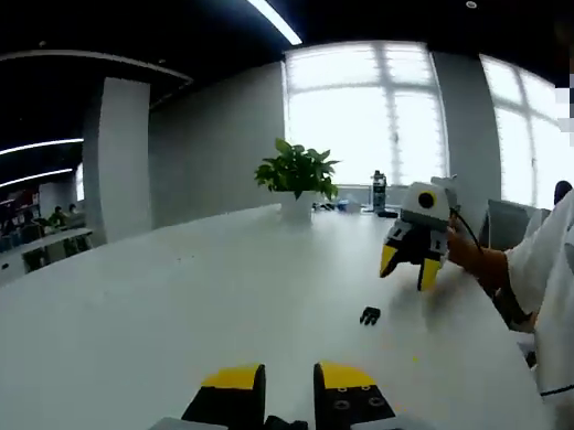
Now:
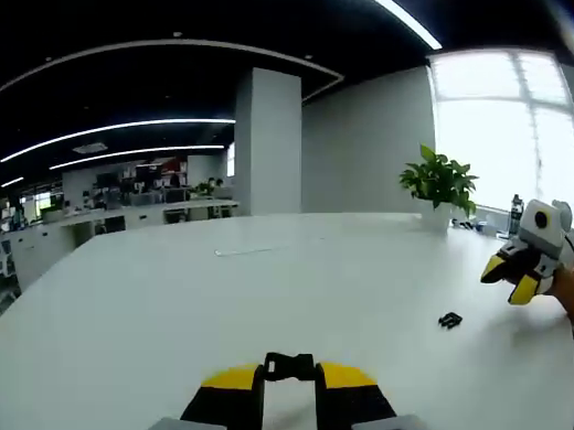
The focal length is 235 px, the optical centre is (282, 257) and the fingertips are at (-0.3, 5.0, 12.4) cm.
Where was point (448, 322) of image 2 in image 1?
[370, 318]
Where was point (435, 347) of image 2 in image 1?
[372, 348]
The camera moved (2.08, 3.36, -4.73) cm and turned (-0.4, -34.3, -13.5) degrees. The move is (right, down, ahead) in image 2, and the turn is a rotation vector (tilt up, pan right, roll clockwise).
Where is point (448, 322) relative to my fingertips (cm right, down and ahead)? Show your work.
Match in image 1: (370, 318)
Lens distortion: too large to triangulate
Depth by eye: about 21.3 cm
Right of the camera: about 19.1 cm
Down from the camera: about 7.5 cm
From the fingertips = (right, down, depth) - fingertips = (19.1, 7.5, 21.3) - (-0.3, 5.0, 12.4) = (19.4, 2.5, 8.9) cm
Between the fingers? no
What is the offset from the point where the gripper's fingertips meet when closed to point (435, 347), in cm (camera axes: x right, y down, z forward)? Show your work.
Match in image 1: (372, 348)
Lens distortion: too large to triangulate
Depth by eye: about 17.9 cm
Right of the camera: about 14.7 cm
Down from the camera: about 8.7 cm
From the fingertips = (right, down, depth) - fingertips = (14.7, 8.7, 17.9) - (-0.3, 5.0, 12.4) = (15.0, 3.7, 5.5) cm
Between the fingers? no
